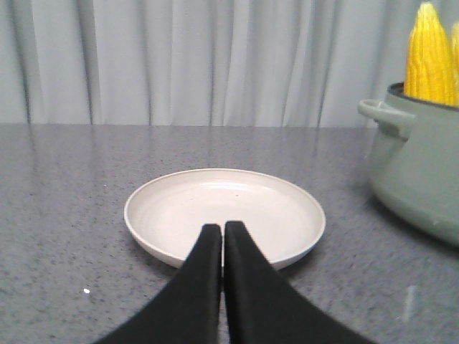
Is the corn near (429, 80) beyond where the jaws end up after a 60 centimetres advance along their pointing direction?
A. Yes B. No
B.
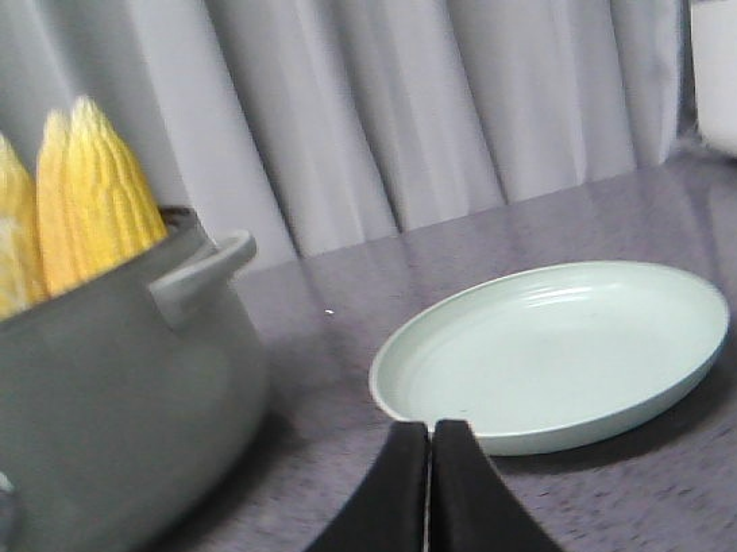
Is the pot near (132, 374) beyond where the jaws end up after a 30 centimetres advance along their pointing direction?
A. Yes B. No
B.
